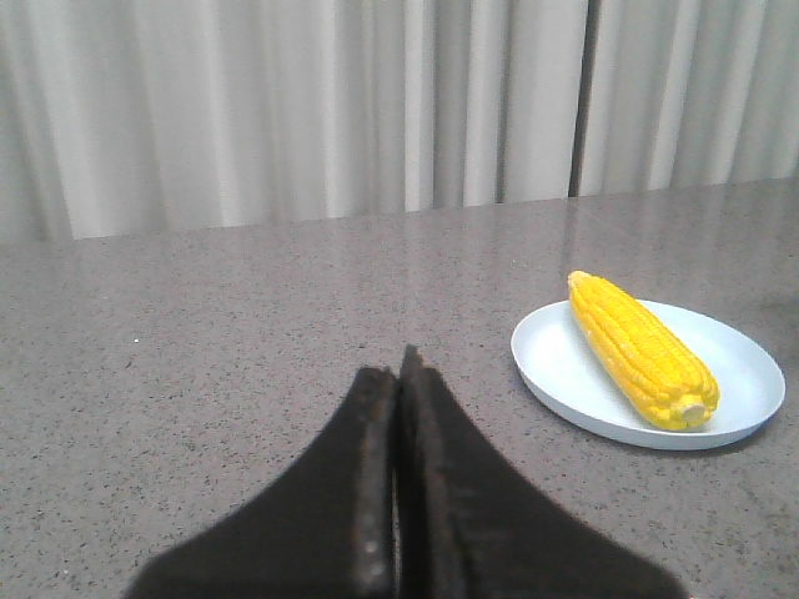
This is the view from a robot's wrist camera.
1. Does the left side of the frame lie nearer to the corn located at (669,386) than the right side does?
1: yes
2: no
2
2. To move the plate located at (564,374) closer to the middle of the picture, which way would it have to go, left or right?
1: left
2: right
1
